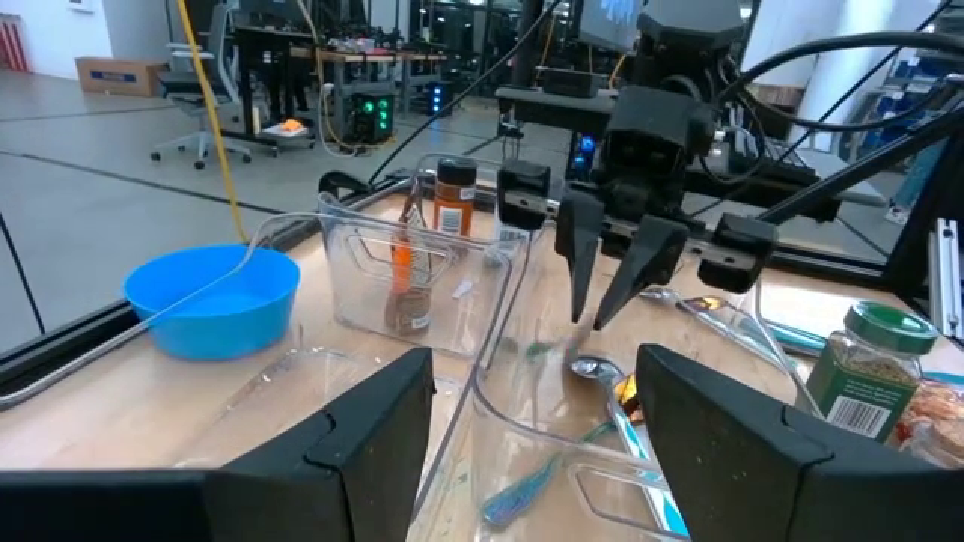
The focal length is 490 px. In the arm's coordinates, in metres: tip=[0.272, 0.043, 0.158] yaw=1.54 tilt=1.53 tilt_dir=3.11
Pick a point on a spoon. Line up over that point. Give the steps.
Spoon: at (594, 366)
Where the gripper would land: below the image
Error right in the image ≈ 0.095 m
Error up in the image ≈ 0.245 m
Image right, in the arm's axes = (cos(yaw), sin(yaw)) = (cos(1.54), sin(1.54)) = (0.031, 1.000)
Image up, in the arm's axes = (-sin(yaw), cos(yaw)) = (-1.000, 0.031)
Move = error right × image right + error up × image up = 0.095 × (0.031, 1.000) + 0.245 × (-1.000, 0.031) = (-0.242, 0.103) m
Goal = tip + move = (0.272, 0.043) + (-0.242, 0.103) = (0.030, 0.146) m
Length of the move = √((-0.242)² + 0.103²) = 0.263 m
Already lined up (within 0.02 m)? 0.263 ≥ 0.02, so no
